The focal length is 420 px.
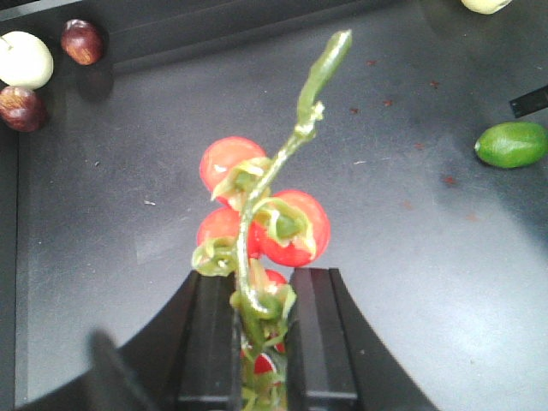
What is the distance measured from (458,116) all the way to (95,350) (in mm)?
526

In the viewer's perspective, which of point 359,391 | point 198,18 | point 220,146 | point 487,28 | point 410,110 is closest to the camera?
point 359,391

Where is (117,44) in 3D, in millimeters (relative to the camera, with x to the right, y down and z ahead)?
(-232, -231, 687)

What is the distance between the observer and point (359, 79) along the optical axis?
60.9 cm

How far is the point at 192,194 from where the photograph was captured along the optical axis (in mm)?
545

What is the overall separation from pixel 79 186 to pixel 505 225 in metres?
0.530

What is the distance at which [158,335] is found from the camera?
0.088 m

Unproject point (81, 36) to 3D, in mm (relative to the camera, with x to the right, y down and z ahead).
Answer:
(-266, -223, 630)

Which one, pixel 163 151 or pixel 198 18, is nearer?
pixel 163 151

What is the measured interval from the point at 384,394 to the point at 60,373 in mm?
475

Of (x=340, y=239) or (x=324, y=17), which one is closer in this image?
(x=340, y=239)

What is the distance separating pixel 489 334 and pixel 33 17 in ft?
2.415

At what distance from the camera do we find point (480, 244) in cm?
47.9

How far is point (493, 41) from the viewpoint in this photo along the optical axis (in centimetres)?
61.7

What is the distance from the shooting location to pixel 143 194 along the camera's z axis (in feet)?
1.812

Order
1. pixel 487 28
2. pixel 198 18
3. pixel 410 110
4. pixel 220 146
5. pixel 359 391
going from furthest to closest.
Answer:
pixel 198 18 → pixel 487 28 → pixel 410 110 → pixel 220 146 → pixel 359 391

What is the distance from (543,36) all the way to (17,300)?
2.567ft

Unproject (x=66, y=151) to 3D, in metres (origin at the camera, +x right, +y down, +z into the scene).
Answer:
(-0.274, -0.049, 0.598)

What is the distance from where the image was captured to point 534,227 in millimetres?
482

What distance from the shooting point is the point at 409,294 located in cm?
46.1

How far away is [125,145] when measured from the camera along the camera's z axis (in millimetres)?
593

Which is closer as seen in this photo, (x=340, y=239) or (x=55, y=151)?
(x=340, y=239)
